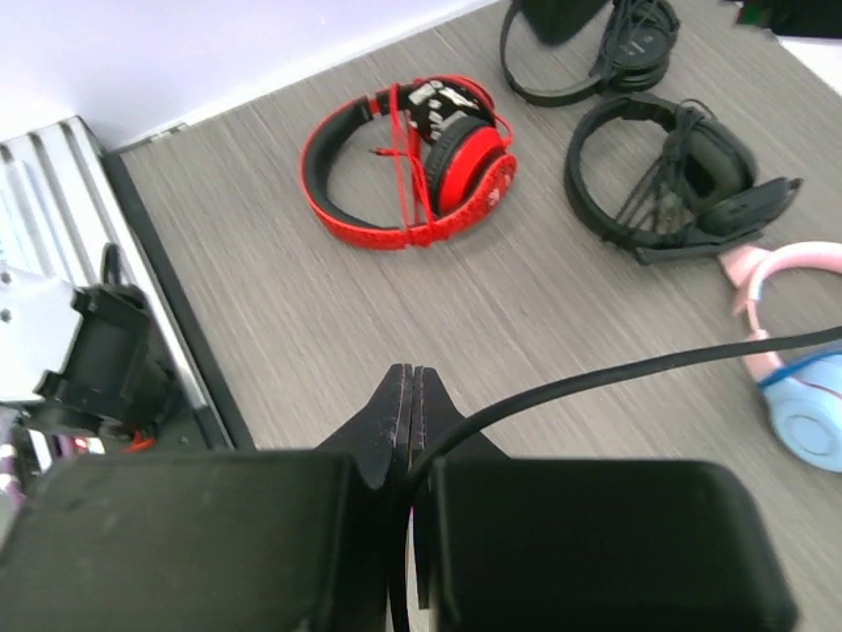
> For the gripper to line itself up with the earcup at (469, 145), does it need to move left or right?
right
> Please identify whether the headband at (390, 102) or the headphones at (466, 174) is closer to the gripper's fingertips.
headphones
